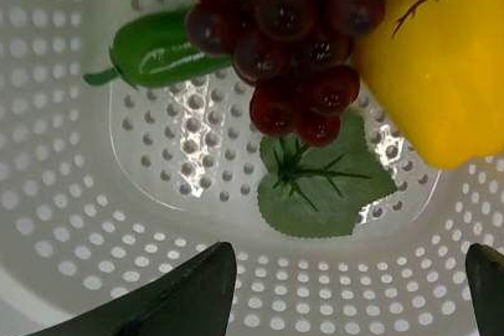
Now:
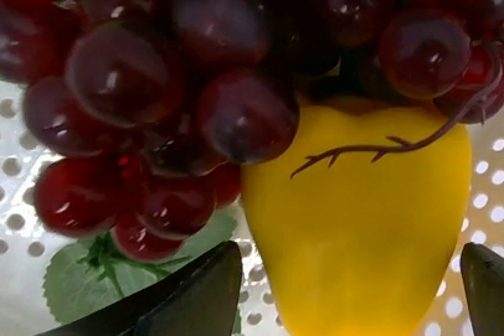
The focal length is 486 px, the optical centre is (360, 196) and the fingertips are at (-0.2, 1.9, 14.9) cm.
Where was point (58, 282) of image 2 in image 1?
[266, 205]
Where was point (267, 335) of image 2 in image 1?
[415, 193]
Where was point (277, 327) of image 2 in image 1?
[420, 185]
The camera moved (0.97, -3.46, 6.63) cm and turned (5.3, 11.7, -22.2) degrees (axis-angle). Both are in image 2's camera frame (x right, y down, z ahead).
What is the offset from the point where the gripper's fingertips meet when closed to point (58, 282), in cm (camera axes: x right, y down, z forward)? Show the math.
Match in image 1: (266, 205)
Lens distortion: small
With the camera's turn undone = (266, 205) rotated by (-5.3, -11.7, 22.2) degrees = (154, 193)
Shift in x = 154 - 58 = 96 px
Pixels from centre = 154 - 360 = -206 px
Depth = (focal length × move right - pixels from centre × move ahead) / shift = (486 × 0.97 - (-206) × 6.63) / 96 = (471.42 - (-1365.78)) / 96 = 1837.2 / 96 = 19.1 cm
Right of the camera ≈ -12.0 cm
Down from the camera ≈ 3.4 cm
Offset = (right, down, depth) - fingertips = (-12.0, 3.4, 19.1) - (-0.2, 1.9, 14.9) = (-11.8, 1.5, 4.2) cm
Would the fingertips close on that exact spot? no
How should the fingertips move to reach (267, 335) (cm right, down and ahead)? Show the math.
Match in image 1: (415, 193)
Lens distortion: small
With the camera's turn undone = (415, 193) rotated by (-5.3, -11.7, 22.2) degrees = (306, 239)
Shift in y = 239 - 335 = -96 px
Pixels from centre = 239 - 196 = 43 px
Depth = (focal length × move down - pixels from centre × move ahead) / shift = (486 × (-3.46) - 43 × 6.63) / (-96) = (-1681.56 - 285.09) / (-96) = -1966.65 / (-96) = 20.5 cm
Right of the camera = (x - centre x) × depth / focal length = (267 - 360) × 20.5 / 486 = -3.9 cm
Down from the camera = (y - centre y) × depth / focal length = (335 - 196) × 20.5 / 486 = 5.9 cm
Offset = (right, down, depth) - fingertips = (-3.9, 5.9, 20.5) - (-0.2, 1.9, 14.9) = (-3.7, 4.0, 5.6) cm
Would the fingertips close on that exact spot? no
